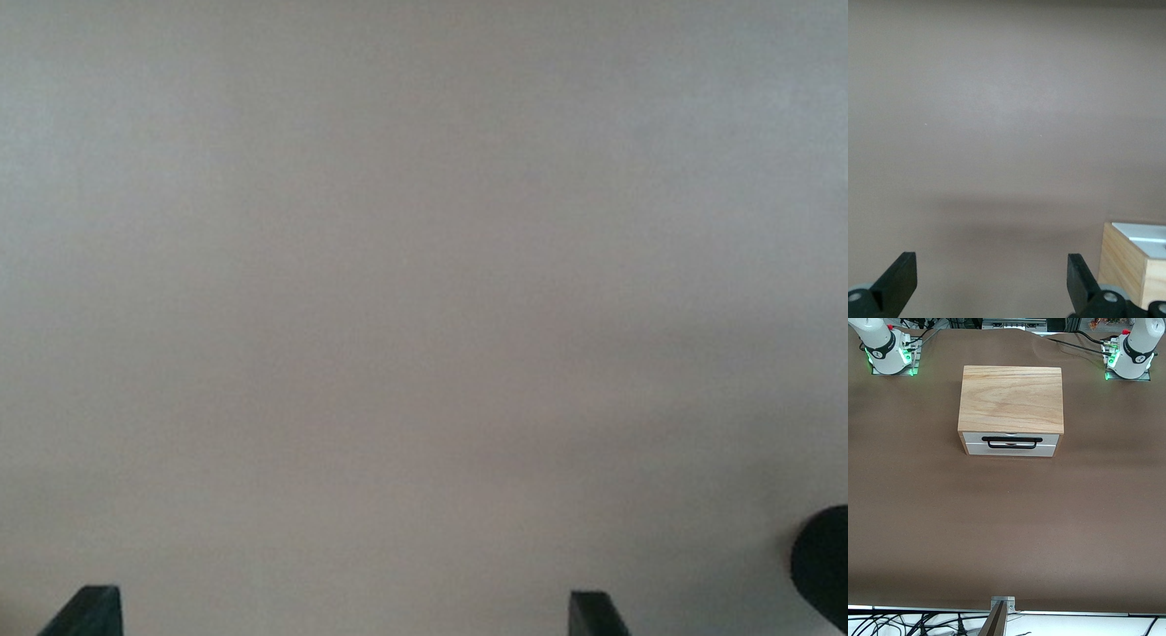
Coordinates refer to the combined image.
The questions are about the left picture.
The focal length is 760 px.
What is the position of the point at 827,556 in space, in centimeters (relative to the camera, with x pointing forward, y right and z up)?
(59.9, 31.7, -18.8)

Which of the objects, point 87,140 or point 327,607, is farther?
point 327,607

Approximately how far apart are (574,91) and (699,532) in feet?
1.20

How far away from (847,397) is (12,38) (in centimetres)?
69.0

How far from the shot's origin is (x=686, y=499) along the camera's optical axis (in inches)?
24.33

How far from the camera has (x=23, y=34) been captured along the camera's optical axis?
53.2cm

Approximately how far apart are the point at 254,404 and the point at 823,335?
451mm

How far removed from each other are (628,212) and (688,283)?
7.3cm

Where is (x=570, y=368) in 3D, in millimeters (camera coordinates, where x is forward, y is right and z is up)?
(595, 114, -39)

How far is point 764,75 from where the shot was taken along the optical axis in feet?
1.88

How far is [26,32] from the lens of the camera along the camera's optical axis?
53.2 centimetres

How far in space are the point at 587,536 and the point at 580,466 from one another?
0.06 metres

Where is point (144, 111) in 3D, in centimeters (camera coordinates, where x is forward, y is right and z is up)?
(54.5, -20.3, 15.0)

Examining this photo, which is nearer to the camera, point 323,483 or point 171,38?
point 171,38

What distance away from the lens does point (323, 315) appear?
0.58 m

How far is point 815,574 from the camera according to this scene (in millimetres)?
605

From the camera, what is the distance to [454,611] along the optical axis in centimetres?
61.8

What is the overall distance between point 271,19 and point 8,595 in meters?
0.49

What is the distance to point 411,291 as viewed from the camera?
0.58 m

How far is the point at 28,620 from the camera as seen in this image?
23.37 inches

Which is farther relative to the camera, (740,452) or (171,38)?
(740,452)
